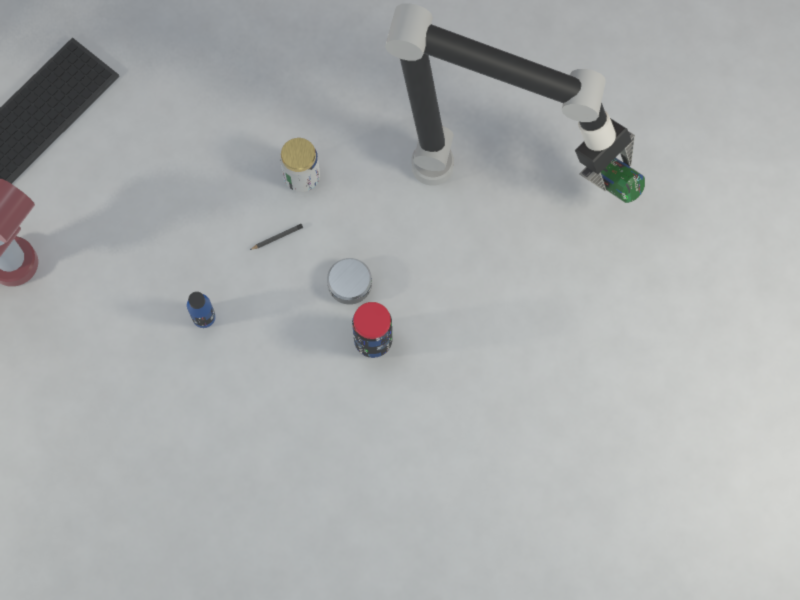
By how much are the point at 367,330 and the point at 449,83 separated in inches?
23.56

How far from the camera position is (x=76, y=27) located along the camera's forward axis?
2.905 meters

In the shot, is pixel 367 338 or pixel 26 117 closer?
pixel 367 338

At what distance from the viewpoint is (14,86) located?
2863 millimetres

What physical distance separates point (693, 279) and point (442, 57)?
0.727 m

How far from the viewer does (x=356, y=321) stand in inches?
101.10

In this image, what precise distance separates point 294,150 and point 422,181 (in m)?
0.264

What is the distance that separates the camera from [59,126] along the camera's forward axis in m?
2.820

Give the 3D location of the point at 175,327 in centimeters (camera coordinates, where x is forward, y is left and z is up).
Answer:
(270.2, 42.6, -5.2)

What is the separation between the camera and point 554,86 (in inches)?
94.69

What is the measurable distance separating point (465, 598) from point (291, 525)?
0.340 meters

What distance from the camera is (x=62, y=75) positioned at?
112.28 inches

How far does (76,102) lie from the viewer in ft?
9.294

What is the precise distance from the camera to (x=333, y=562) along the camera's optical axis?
256.2 cm

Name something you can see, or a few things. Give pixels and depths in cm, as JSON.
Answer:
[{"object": "pencil", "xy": [277, 236], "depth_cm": 275.1}]

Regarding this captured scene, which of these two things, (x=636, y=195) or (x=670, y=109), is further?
(x=670, y=109)

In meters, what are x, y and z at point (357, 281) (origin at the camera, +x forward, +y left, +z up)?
(2.695, 0.080, 0.035)
